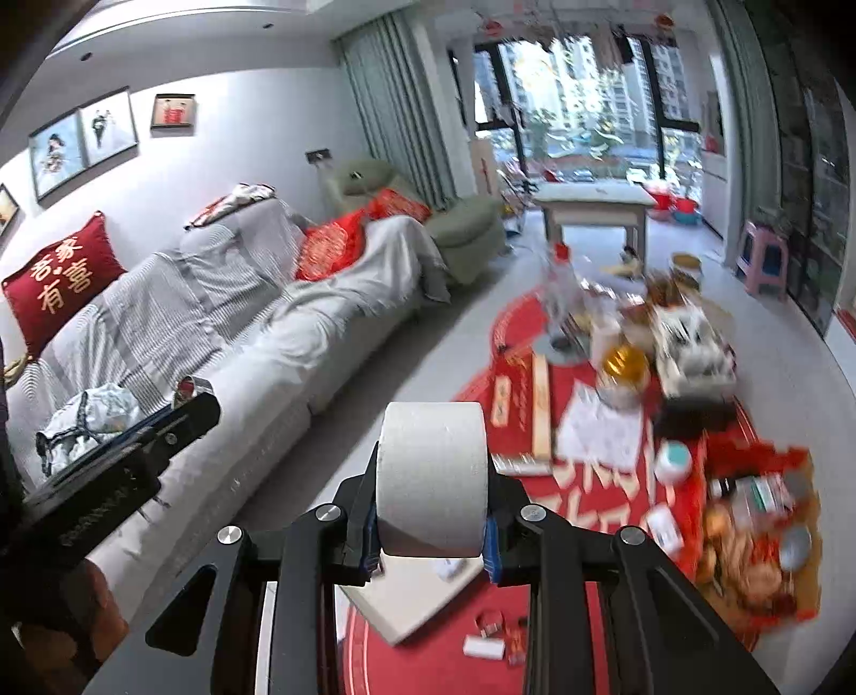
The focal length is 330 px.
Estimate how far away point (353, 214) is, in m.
1.53
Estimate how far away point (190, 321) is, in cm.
114.6
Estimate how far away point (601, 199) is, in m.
1.52
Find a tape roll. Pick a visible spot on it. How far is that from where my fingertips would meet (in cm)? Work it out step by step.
Where the fingertips would meet: pixel (434, 456), depth ≈ 12.9 cm
Tape roll: pixel (432, 447), depth ≈ 8.6 cm
Ahead = object depth - fingertip depth = 8.6 - 12.9 = -4.3 cm
Right of the fingertips ≈ -0.1 cm
Down from the fingertips ≈ -1.5 cm
Straight-line distance = √(ahead² + right² + down²) = √((-4.3)² + (-0.1)² + (-1.5)²) = 4.6 cm
